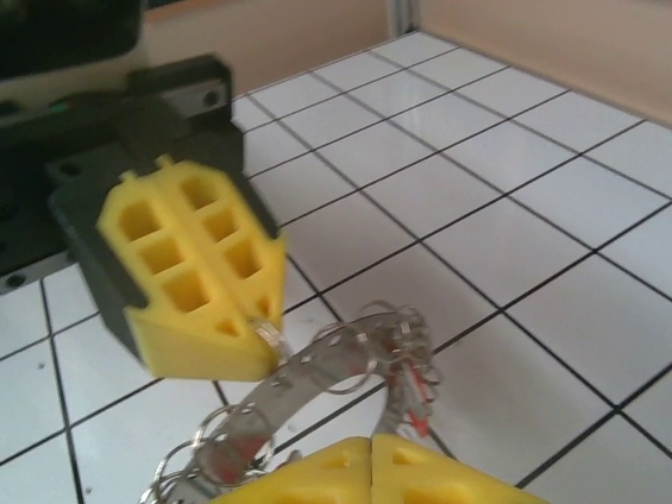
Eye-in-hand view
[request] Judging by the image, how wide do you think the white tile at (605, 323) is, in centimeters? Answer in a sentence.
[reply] The true width of the white tile at (605, 323) is 9.2cm.
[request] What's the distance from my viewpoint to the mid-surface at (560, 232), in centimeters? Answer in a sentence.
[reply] The mid-surface at (560, 232) is at a depth of 39.3cm.
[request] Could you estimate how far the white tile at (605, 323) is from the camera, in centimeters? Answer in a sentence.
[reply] The depth of the white tile at (605, 323) is 32.6cm.
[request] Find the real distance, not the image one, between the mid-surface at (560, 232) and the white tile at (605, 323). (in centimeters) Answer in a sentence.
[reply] The distance of the mid-surface at (560, 232) from the white tile at (605, 323) is about 9.9cm.
